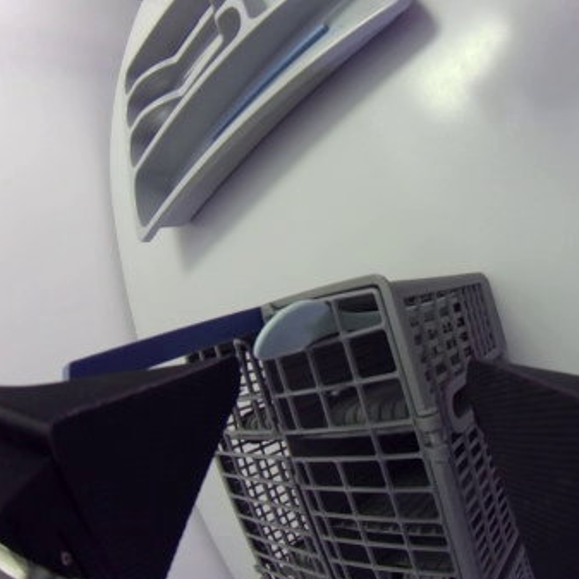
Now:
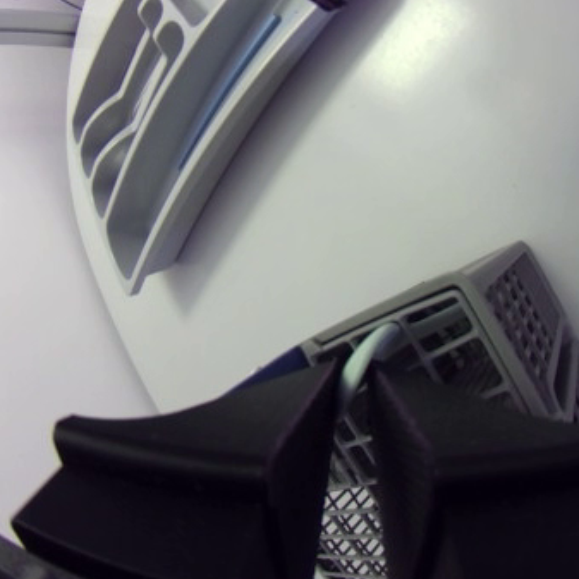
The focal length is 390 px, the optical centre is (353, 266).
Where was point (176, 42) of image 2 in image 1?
[233, 27]
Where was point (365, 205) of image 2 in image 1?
[359, 211]
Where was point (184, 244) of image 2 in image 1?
[202, 207]
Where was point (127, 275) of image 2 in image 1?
[144, 223]
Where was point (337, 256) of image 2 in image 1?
[327, 250]
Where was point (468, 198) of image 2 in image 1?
[446, 225]
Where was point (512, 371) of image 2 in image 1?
[405, 365]
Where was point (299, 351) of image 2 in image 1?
[258, 311]
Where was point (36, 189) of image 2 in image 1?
[79, 124]
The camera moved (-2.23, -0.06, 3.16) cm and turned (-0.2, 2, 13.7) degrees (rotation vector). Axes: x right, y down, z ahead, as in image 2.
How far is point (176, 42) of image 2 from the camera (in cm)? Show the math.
Match in image 1: (233, 27)
Lens distortion: too large to triangulate
Estimated depth ≈ 28.9 cm
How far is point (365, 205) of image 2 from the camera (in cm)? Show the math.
Match in image 1: (359, 211)
Lens distortion: small
Corrected for the turn = (359, 211) rotated by (0.2, -2, -13.7) degrees = (332, 211)
Disparity in x = 332 - 365 = -33 px
Pixels from centre = 332 - 353 = -21 px
Depth = (focal length * move right - pixels from centre * move ahead) / disparity = (390 * (-2.23) - (-21) * 3.16) / (-33) = (-869.7 - (-66.36)) / (-33) = -803.34 / (-33) = 24.3 cm
